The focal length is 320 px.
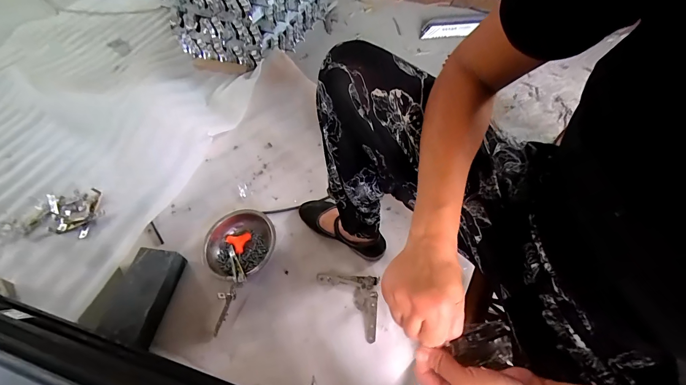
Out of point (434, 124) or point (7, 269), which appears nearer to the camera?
point (434, 124)

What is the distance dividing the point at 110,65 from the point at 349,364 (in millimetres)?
1481

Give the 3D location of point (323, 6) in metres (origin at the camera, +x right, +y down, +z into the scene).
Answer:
(-0.083, -0.802, 1.395)

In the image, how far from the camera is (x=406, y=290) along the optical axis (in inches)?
13.19

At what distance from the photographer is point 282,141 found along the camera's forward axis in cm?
105.1

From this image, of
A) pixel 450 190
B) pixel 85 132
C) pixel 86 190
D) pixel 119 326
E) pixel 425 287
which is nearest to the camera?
pixel 425 287

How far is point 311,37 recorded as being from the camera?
135.4 cm

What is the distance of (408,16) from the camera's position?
4.882 ft

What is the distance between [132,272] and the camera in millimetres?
768

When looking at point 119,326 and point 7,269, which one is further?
point 7,269

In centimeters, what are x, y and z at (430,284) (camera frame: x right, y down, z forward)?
(9.0, 9.5, 33.0)

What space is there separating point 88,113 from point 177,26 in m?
0.507

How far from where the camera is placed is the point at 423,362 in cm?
34.7

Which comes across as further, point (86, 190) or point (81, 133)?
point (81, 133)

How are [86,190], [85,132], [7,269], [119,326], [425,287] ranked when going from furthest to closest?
1. [85,132]
2. [86,190]
3. [7,269]
4. [119,326]
5. [425,287]

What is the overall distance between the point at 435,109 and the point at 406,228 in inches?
19.66

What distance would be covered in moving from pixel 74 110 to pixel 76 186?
318 mm

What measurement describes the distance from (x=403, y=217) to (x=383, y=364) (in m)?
0.364

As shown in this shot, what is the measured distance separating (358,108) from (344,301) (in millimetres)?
492

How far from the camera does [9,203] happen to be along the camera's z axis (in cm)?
97.5

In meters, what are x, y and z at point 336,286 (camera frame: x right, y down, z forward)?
(-0.016, 0.227, 0.779)

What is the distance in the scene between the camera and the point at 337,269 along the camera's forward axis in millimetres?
800

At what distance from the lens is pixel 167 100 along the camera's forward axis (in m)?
1.087
